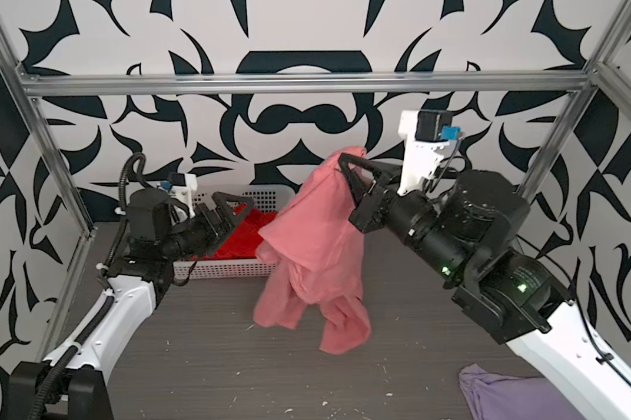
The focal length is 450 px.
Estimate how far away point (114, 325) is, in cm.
53.8
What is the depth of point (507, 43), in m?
0.91
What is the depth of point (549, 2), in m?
0.85
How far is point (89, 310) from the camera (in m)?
0.55
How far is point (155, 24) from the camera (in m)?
0.88
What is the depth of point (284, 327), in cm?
101.4
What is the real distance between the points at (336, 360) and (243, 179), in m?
0.52
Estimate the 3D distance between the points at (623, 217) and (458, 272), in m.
0.63
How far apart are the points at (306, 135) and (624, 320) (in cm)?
76.7
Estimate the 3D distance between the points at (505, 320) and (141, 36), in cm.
85.7
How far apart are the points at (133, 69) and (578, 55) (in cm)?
93.4
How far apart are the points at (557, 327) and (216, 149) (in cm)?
87.2
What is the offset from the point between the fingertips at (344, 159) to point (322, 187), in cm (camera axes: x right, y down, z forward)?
-2.4, 3.0, 3.1
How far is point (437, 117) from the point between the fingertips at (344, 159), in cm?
14.0
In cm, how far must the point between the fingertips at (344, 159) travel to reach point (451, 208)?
18.1
